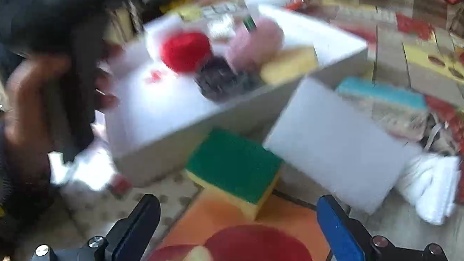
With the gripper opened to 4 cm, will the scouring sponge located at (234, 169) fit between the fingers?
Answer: No.
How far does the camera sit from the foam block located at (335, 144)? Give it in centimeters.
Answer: 11.8
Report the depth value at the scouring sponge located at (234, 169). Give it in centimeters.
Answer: 13.5
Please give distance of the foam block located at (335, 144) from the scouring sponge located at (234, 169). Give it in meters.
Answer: 0.064
